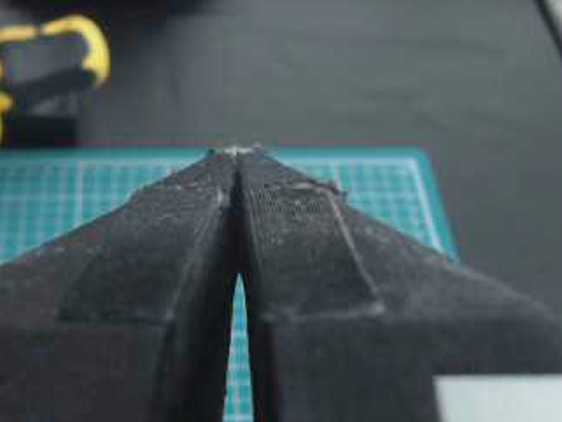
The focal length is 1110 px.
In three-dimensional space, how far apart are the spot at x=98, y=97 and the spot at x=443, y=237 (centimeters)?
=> 22.6 centimeters.
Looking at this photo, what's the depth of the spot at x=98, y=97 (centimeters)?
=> 68.0 centimeters.
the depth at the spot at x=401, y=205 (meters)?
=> 0.639 meters.
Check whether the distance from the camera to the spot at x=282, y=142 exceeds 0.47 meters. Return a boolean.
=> True
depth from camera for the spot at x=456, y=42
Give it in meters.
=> 0.760 meters.
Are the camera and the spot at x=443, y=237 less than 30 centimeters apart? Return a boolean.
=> False
